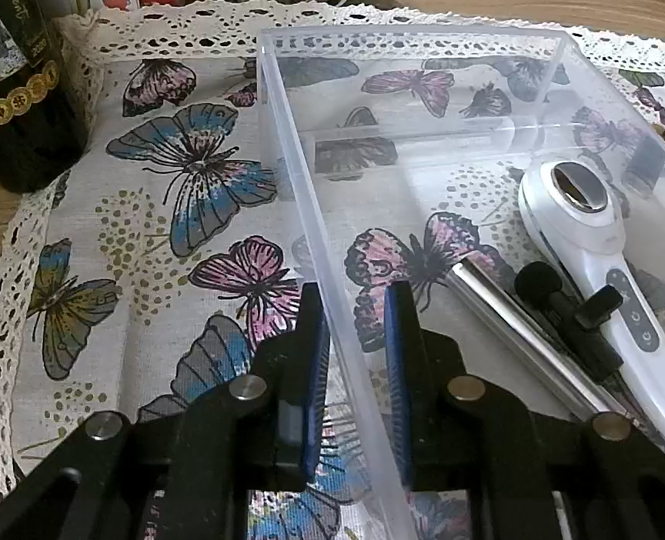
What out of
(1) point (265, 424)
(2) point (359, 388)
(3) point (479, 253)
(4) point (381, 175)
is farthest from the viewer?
(4) point (381, 175)

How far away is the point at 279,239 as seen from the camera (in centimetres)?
21.0

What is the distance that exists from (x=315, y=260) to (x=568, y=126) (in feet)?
0.590

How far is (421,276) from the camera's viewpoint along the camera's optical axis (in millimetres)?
204

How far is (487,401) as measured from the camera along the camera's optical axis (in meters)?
0.077

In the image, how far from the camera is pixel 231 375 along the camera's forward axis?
0.174 metres

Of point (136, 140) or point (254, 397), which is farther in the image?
point (136, 140)

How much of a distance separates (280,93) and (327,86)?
0.176ft

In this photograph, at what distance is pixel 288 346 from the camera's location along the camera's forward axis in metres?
0.099

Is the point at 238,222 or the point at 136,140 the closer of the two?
the point at 238,222

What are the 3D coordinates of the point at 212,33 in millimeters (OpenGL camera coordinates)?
(-73, 136, -247)

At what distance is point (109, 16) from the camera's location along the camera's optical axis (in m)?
0.221

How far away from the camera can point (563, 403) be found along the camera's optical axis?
0.171m

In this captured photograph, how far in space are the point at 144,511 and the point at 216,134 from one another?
0.208m

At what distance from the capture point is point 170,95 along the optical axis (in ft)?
0.819

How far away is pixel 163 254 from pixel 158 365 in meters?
0.053

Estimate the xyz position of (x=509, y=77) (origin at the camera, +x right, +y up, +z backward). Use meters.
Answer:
(0.094, 0.099, -0.222)

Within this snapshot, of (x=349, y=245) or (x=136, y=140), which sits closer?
(x=349, y=245)

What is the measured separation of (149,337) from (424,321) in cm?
11.1

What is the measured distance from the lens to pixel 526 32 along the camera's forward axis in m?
0.198

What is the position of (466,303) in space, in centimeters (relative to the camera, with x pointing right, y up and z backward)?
(5.5, -1.5, -19.2)

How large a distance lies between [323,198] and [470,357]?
10.1cm

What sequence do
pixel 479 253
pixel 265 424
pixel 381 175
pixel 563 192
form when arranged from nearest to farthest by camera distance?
pixel 265 424 → pixel 563 192 → pixel 479 253 → pixel 381 175
